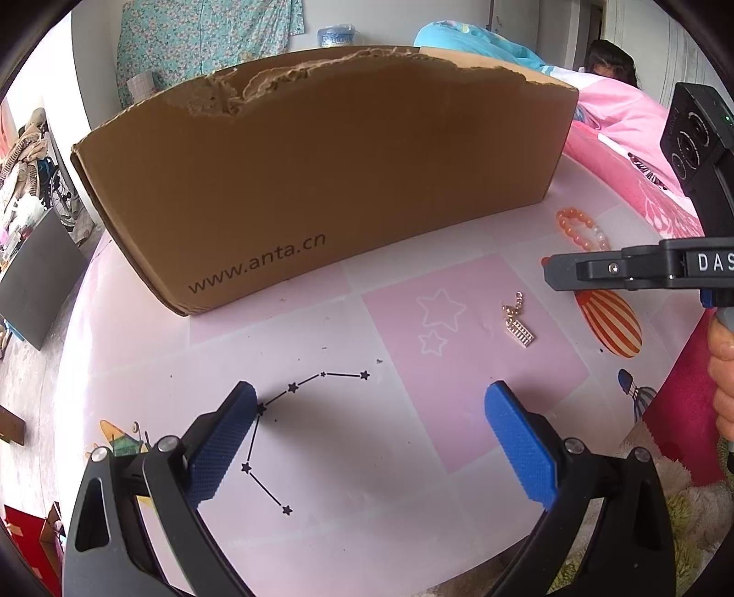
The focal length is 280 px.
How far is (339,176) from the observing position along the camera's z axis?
11.6 cm

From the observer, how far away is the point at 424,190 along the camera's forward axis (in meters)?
0.144

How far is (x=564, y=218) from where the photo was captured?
0.183 metres

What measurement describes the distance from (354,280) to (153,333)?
4.97 inches

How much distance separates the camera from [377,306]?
143mm

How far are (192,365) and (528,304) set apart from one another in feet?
0.605

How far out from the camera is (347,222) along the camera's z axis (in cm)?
14.0

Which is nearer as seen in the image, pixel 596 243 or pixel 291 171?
pixel 291 171

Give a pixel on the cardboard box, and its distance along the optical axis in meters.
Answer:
(321, 161), 0.106 meters

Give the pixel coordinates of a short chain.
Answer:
(519, 329)

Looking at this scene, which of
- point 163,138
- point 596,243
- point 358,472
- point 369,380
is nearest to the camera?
point 163,138

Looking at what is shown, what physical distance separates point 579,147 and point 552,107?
0.244m

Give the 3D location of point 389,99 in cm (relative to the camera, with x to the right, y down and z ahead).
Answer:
(0.9, -8.7, 9.3)

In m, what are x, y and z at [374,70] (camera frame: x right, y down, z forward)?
(0.003, -0.092, 0.080)

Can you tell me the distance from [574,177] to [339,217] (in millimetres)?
281

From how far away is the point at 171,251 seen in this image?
102 millimetres

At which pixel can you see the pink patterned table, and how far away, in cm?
(321,459), 9.9 cm

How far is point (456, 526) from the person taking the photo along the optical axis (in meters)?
0.081

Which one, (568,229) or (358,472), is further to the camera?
(568,229)

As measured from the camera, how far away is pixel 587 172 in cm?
23.5
